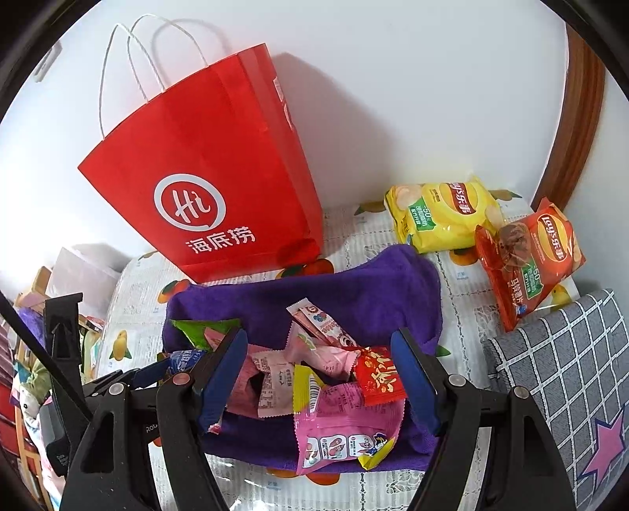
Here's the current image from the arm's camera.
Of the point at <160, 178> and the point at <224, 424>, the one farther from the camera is the point at <224, 424>.
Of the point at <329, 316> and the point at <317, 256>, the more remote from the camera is the point at <317, 256>.
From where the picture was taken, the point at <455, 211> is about 27.7 cm away.
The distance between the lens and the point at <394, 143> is 29.7 cm.
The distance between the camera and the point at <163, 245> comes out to 28.0 cm.
